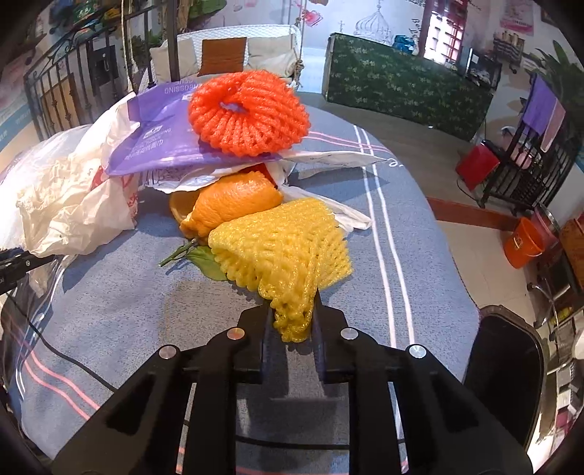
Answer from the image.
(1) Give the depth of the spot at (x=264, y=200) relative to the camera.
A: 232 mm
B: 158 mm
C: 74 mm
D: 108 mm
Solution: B
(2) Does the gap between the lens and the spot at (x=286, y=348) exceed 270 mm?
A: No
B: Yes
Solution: A
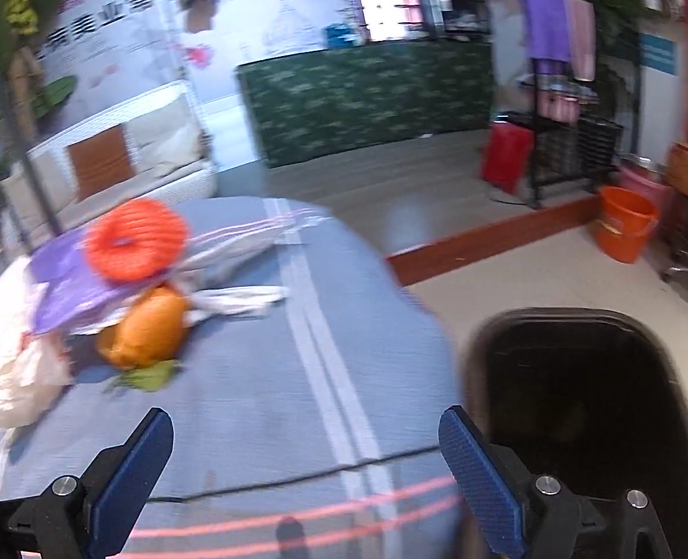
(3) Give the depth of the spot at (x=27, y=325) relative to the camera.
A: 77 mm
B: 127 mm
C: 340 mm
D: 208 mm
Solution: D
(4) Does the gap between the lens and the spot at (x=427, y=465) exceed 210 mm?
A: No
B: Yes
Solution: A
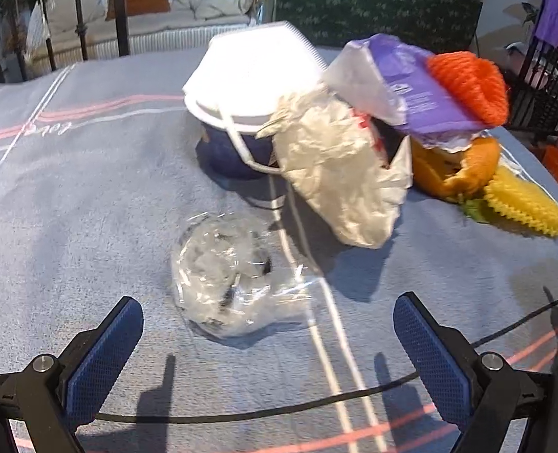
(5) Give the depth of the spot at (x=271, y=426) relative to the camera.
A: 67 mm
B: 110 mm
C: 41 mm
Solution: B
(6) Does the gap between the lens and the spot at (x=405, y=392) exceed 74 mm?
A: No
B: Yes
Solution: B
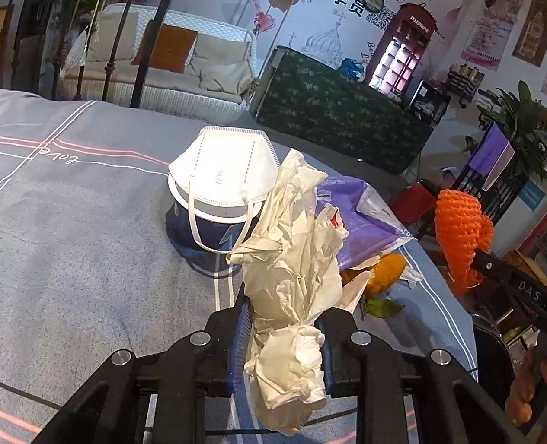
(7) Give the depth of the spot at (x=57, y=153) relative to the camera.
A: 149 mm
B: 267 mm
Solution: B
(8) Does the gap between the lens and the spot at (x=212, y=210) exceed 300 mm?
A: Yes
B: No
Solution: B
